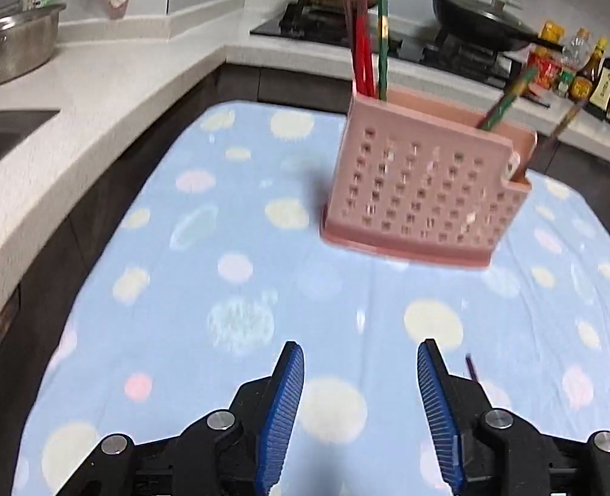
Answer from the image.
Q1. Tell me the distance between the camera and the pink basket at pixel (422, 190). Answer in centimeters.
A1. 30.7 centimetres.

Q2. Find the depth of the dotted cloth at pixel (250, 283). Answer in centimeters.
A2. 30.2 centimetres.

Q3. Can you tell how far the point at (539, 78) is from the camera, in centimeters?
A3. 94.9 centimetres.

Q4. Does the point at (307, 265) or the point at (279, 145) sit farther from the camera?
A4. The point at (279, 145).

Q5. distance the point at (307, 265) and the point at (76, 213)
Answer in centimeters.
A5. 25.6 centimetres.

Q6. Could you work out the distance between the dotted cloth at pixel (250, 283) and the pink basket at pixel (422, 190), in centimeters?
A6. 16.6 centimetres.

Q7. Estimate how far from the lens the point at (465, 124) is. Answer in centimeters.
A7. 31.4 centimetres.

